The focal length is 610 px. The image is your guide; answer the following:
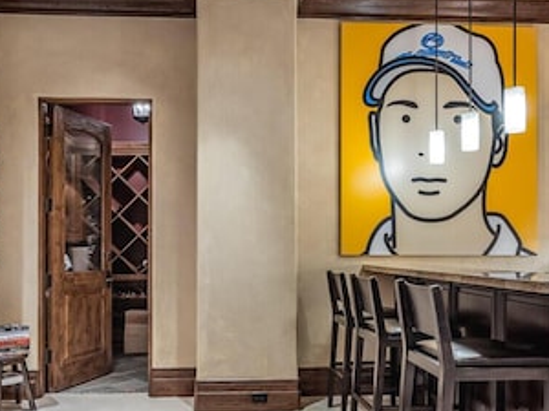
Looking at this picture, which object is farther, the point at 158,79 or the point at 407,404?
the point at 158,79

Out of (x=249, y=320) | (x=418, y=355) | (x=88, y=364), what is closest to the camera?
(x=418, y=355)

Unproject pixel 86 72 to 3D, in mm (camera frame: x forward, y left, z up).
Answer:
(4980, 1506, 1061)

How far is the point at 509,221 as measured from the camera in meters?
5.10

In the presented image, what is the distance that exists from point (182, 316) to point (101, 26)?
2.43 m

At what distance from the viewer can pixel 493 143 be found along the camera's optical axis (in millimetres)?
5170

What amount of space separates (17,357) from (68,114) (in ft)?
6.90

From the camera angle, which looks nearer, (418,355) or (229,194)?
(418,355)

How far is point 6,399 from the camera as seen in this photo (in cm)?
462

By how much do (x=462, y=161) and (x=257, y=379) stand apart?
244 cm

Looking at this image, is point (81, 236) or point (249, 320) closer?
point (249, 320)

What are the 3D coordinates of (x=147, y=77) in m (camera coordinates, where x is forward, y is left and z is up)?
(5.02, 1.03, 1.02)

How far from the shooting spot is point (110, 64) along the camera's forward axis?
5.00m

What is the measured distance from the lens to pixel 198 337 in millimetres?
4377

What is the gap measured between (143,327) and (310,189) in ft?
9.37

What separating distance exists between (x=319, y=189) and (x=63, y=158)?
214 centimetres

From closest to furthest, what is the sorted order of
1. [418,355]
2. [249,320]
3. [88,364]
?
[418,355] → [249,320] → [88,364]

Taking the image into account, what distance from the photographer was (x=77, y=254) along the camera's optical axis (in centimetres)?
543

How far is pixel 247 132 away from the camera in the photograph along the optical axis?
178 inches

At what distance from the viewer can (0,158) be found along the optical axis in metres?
4.86

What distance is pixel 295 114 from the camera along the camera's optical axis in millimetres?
4668

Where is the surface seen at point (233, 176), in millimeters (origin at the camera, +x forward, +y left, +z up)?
(4476, 302, 206)

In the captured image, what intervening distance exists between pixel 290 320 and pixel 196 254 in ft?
3.02
